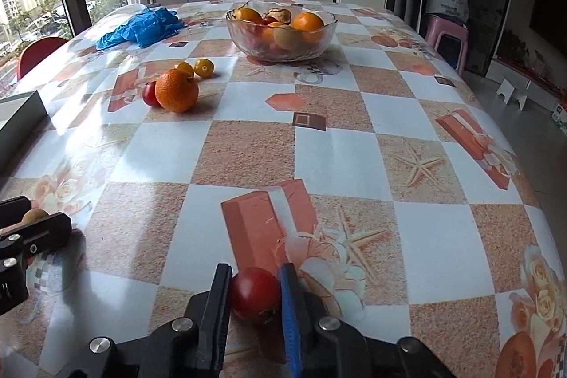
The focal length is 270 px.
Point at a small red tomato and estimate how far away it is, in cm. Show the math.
Pixel: (254, 290)
Endpoints: (255, 267), (255, 324)
Span in the image = 324 - 267 = 57 px
Physical span ≈ 2.4 cm
Distance = focal length · physical span / span in the image = 270 · 2.4 / 57 = 11.4 cm
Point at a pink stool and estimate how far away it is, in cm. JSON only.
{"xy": [439, 26], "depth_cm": 102.5}
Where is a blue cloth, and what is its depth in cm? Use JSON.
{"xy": [148, 26], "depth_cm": 32.7}
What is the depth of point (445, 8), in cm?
93.8
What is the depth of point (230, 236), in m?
0.142
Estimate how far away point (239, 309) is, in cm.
10.6
